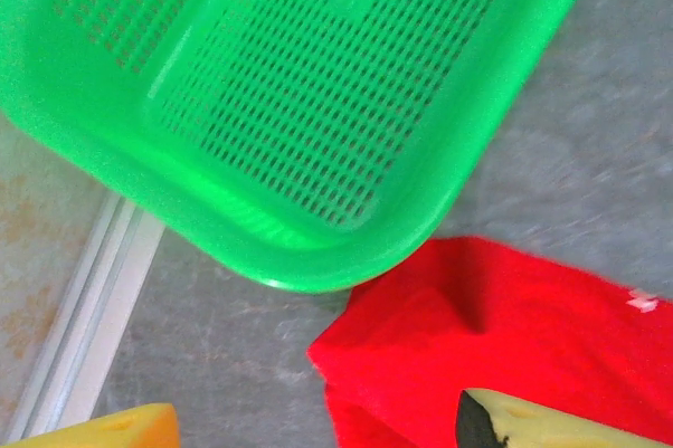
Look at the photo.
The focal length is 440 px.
Which vertical edge of the picture, right or left, is furthest from the red cloth at <475, 313>?
Answer: left
If the image were flipped top to bottom before planning, on which side, right or left, would the red cloth at <475, 313> appear?
Answer: right
